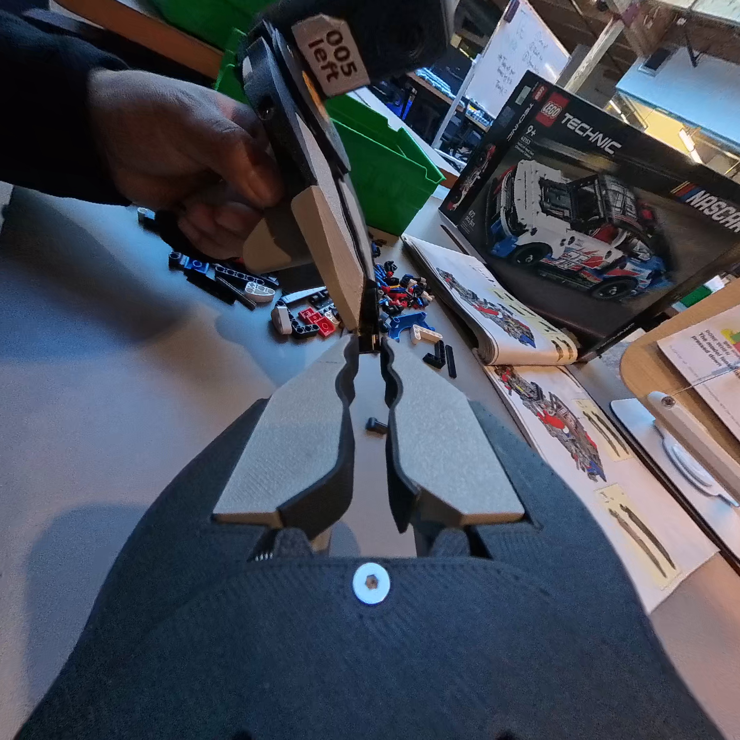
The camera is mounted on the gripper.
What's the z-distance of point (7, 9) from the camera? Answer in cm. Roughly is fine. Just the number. 46
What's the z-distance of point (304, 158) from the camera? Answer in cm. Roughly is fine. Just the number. 13
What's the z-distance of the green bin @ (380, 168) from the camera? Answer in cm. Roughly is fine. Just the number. 40
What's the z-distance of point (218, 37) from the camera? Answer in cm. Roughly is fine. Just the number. 45
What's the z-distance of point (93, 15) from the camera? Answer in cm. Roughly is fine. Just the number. 38
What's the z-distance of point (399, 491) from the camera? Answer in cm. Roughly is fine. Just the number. 7
